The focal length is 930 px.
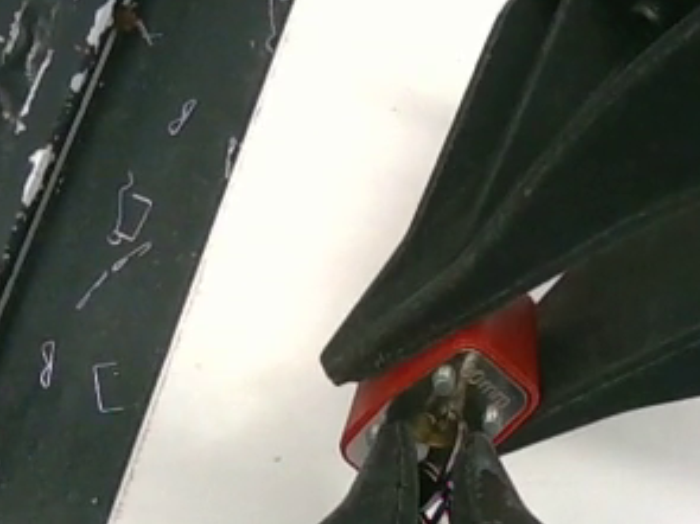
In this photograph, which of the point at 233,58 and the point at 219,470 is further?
the point at 233,58

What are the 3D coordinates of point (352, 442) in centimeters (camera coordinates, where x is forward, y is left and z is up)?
(15.4, 0.0, -3.0)

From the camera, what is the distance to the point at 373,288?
16.2 centimetres

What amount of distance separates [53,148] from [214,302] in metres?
0.057

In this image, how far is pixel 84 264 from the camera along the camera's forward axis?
0.263 meters

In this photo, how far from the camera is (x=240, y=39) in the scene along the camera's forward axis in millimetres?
288

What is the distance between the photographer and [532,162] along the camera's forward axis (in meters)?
0.136

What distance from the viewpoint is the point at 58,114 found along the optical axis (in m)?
0.251

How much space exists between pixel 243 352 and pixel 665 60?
171mm

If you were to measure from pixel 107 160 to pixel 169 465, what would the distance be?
0.291 feet

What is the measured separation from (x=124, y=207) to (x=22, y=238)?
3.1 cm

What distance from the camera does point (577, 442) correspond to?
0.886 ft

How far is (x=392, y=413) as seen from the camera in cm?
14.9

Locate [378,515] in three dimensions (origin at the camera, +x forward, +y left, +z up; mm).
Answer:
(102, -3, -28)

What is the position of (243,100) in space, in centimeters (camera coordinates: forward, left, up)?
(28.3, 3.1, 4.7)

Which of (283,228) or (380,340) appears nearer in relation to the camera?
(380,340)

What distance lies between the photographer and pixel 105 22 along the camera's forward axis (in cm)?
26.0

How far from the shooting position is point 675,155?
0.108m

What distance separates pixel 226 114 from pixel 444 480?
181 millimetres

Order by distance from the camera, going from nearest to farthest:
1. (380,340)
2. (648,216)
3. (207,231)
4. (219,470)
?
(648,216) → (380,340) → (219,470) → (207,231)

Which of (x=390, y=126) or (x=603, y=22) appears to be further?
(x=390, y=126)

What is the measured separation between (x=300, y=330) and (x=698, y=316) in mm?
144

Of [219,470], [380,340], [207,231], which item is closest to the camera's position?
[380,340]
